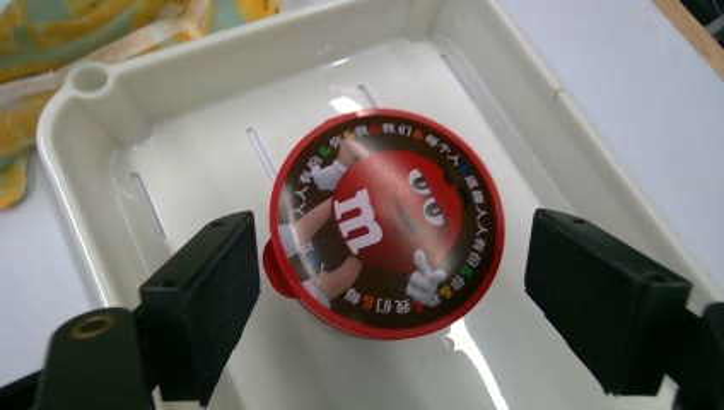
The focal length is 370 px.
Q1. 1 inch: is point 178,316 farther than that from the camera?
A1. Yep

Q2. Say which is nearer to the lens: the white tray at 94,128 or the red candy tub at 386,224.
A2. red candy tub

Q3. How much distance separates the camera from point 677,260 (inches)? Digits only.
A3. 6.3

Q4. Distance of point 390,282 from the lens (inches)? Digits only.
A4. 3.7

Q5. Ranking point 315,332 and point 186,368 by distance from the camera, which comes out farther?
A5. point 315,332

